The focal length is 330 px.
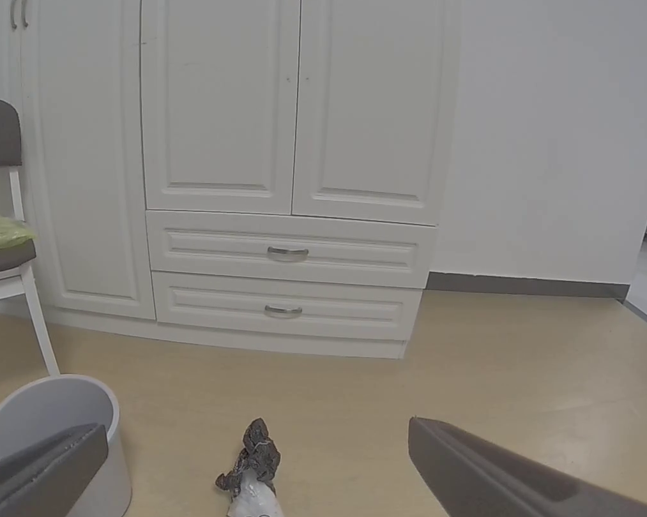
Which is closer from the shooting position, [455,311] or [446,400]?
[446,400]

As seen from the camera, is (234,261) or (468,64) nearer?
(234,261)

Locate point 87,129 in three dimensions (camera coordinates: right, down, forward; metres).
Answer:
(-0.617, -0.359, 0.711)

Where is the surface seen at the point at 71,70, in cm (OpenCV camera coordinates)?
(-64.3, -51.7, 64.5)

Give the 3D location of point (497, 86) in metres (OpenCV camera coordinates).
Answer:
(0.777, -0.724, 1.301)

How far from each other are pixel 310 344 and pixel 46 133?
1017mm

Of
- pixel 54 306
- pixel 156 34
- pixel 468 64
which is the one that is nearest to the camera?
pixel 156 34

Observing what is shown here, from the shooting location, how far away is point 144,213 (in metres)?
0.814

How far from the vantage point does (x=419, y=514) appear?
0.573m

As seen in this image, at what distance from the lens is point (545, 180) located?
1459 mm

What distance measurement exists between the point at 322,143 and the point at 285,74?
0.190m

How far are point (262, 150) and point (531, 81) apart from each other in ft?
4.277

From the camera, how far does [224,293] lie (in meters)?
0.923

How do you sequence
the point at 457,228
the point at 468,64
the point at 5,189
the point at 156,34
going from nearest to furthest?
the point at 156,34 < the point at 5,189 < the point at 468,64 < the point at 457,228

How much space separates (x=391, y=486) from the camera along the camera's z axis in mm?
634

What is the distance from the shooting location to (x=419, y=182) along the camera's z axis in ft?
2.794

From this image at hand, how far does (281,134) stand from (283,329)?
55.1 cm

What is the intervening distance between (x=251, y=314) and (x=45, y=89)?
899 millimetres

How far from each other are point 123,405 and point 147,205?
1.773ft

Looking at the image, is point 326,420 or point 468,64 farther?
point 468,64

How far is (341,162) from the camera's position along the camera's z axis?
2.685 ft

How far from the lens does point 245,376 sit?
902 mm

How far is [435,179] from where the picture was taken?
85.1 centimetres
